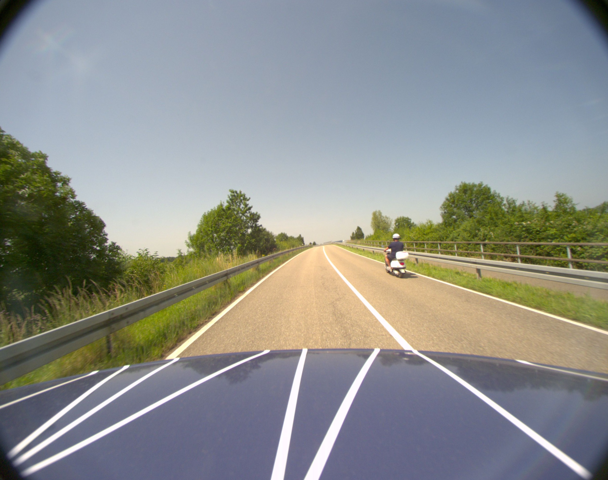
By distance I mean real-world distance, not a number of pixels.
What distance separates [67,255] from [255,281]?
547 centimetres

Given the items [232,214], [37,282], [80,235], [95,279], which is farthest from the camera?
[232,214]

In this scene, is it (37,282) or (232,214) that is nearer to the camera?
(37,282)

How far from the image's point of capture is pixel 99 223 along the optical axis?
24.9ft

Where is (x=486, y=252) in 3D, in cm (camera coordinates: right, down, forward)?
(1035, 55, 1218)

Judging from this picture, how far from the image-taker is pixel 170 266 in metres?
11.1

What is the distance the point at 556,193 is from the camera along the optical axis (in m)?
9.97

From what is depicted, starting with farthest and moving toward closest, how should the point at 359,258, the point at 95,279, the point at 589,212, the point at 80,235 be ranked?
1. the point at 359,258
2. the point at 589,212
3. the point at 95,279
4. the point at 80,235

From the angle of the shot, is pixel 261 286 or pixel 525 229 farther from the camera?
pixel 525 229

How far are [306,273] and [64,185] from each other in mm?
9145

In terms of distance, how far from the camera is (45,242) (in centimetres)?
525

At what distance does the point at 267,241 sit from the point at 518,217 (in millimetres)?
23249

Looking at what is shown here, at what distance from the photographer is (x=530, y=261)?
379 inches

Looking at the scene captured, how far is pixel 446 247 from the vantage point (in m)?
15.8

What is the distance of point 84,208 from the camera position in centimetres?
761

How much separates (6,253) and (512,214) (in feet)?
66.0

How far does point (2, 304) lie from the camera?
14.8 feet

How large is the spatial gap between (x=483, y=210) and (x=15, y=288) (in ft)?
76.8

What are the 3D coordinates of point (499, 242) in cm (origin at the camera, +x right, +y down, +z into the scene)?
(1017, 0, 1118)

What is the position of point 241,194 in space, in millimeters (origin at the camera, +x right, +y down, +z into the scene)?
(-5564, -4117, 18552)

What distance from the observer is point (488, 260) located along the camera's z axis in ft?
38.7

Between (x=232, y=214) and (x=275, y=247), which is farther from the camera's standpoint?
(x=275, y=247)

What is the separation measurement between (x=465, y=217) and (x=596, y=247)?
33.8 feet
